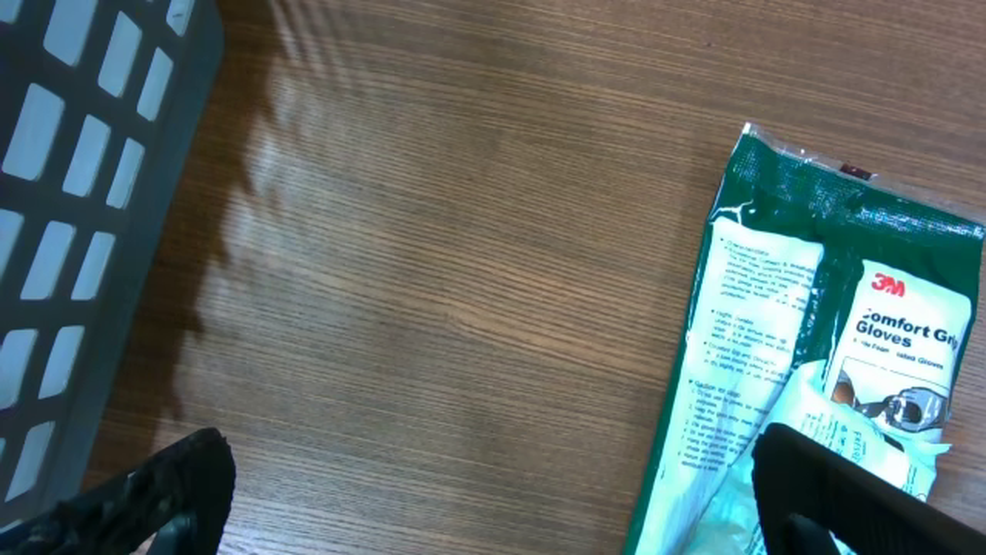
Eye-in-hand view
Of the two sideways gaps around the green glove package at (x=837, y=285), is the gap to the left border the smaller one? -> no
Would a gripper starting at the left edge of the image have more or less risk of hitting the green glove package than one at the right edge? -> less
If this photo were rotated a quarter turn anticlockwise, which part would the grey plastic basket at (x=108, y=60) end up in, top or bottom? -> bottom
